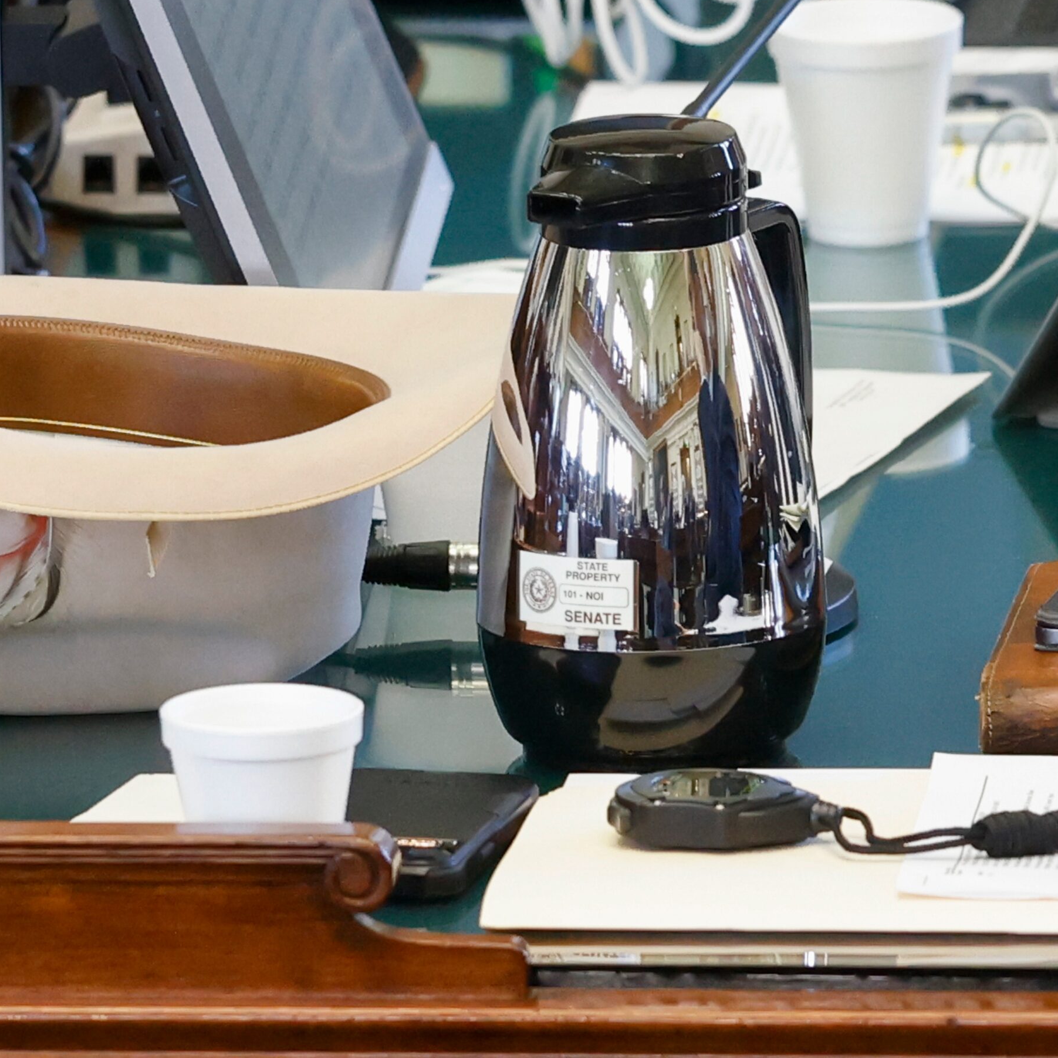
What's the length of the vector from the black phone case near (440, 824) to the white cowboy hat near (97, 389)?
[A] 0.37m [B] 0.18m
A
Range to the black phone case near (440, 824)?
[A] 1.20m [B] 0.70m
A
So how far away from us is pixel (91, 762) in this picture?
[A] 0.73m [B] 4.32m [C] 1.32m [D] 2.39m
C
I'm wondering how far the chrome coffee carafe near (657, 459) is from the carafe black lid near (642, 183).
[A] 0.41m [B] 0.06m [C] 0.21m [D] 0.11m
D
Estimate the distance from the camera to the carafe black lid near (642, 183).
[A] 2.08m [B] 1.23m
B
Pixel (91, 762) is how far from pixel (118, 720)?
[A] 0.05m [B] 0.02m [C] 0.01m [D] 0.03m
A
